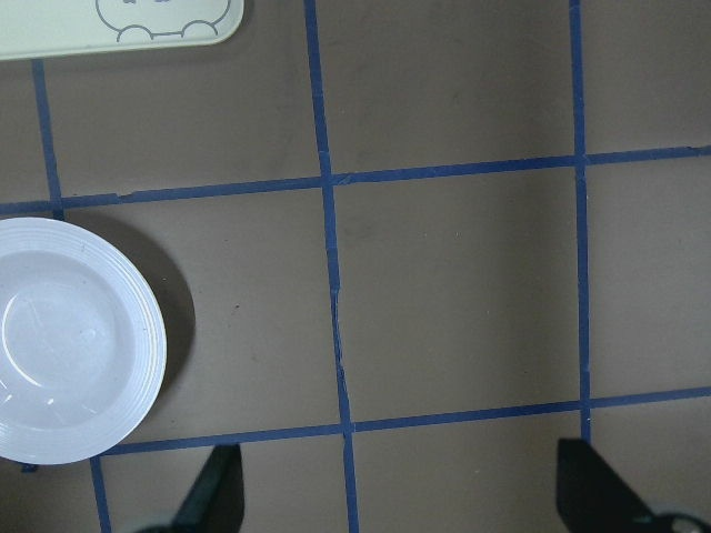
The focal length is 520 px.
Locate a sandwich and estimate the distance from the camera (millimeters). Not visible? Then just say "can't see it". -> can't see it
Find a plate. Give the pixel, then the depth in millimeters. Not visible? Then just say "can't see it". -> (67, 339), 477 millimeters
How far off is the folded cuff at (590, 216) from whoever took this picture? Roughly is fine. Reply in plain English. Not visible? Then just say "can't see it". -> can't see it
